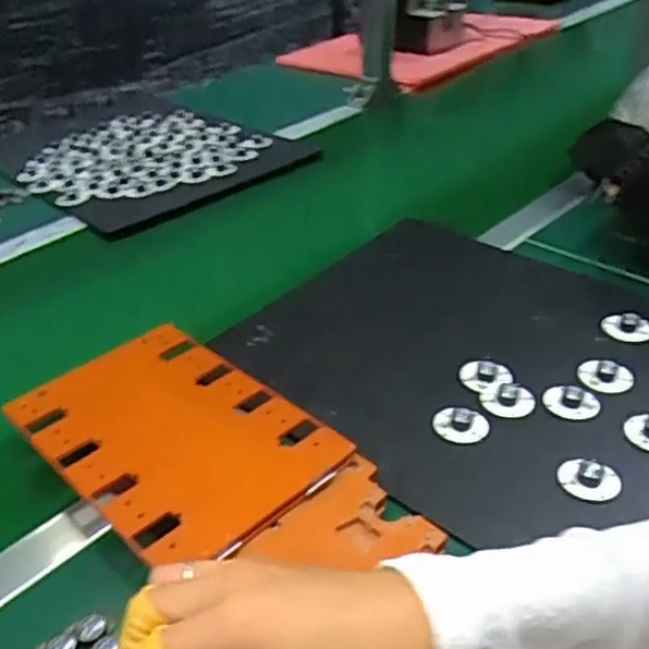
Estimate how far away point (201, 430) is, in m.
0.52
